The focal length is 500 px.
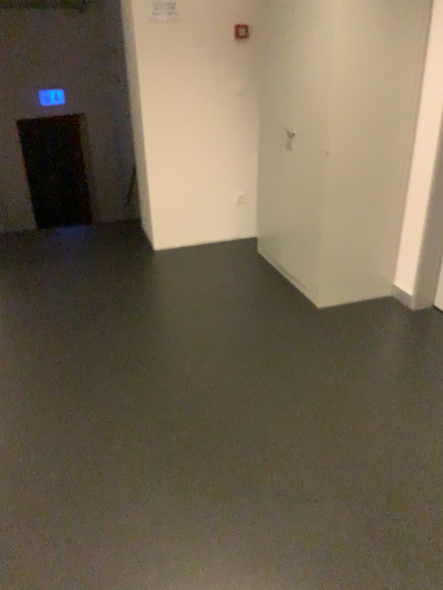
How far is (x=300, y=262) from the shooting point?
3105 millimetres

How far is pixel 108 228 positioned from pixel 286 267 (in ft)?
6.26

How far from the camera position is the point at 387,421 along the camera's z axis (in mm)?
2066

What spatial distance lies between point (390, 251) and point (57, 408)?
204 centimetres

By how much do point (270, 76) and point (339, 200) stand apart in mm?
1021

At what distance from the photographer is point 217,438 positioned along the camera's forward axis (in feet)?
6.55

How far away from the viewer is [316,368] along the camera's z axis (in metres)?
2.42

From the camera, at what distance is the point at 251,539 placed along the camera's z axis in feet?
5.16

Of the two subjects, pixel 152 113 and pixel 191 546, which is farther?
pixel 152 113

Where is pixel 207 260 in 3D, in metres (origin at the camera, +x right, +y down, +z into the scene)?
(-0.10, -0.21, 3.68)

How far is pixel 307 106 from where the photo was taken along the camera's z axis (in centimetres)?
274

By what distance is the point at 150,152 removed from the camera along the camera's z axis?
11.8 ft

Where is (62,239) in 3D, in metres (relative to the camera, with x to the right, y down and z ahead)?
(-1.35, -0.42, 4.23)

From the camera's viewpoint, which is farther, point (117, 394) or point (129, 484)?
point (117, 394)

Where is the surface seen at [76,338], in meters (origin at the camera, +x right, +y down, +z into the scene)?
(-0.78, 0.27, 2.70)

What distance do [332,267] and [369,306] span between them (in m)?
0.36

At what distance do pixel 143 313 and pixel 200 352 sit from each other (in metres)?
0.55

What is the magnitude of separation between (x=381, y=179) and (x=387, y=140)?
21 cm

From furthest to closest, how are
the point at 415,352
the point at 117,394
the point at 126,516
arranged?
the point at 415,352, the point at 117,394, the point at 126,516

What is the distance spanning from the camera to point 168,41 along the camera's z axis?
3.34 meters

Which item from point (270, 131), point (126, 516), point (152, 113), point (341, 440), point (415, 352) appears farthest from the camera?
point (152, 113)

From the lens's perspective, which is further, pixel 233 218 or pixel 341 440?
pixel 233 218

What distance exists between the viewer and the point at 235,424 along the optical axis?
81.4 inches
